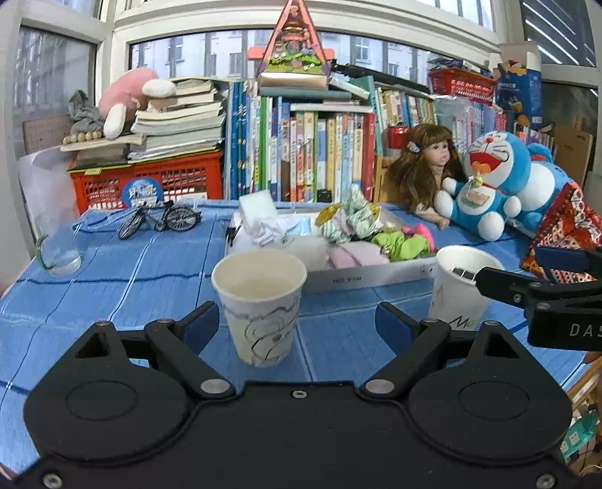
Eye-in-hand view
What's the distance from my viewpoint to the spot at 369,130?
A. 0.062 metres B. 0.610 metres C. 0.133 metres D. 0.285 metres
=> B.
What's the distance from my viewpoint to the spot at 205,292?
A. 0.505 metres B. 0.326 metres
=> B.
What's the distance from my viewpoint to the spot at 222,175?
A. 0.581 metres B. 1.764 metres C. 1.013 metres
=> A.
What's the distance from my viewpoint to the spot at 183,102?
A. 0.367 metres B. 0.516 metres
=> B.
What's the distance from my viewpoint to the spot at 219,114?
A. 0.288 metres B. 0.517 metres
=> B.
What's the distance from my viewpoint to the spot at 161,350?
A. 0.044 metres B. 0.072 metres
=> B.
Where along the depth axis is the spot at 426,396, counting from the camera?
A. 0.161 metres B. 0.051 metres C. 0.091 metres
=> B.
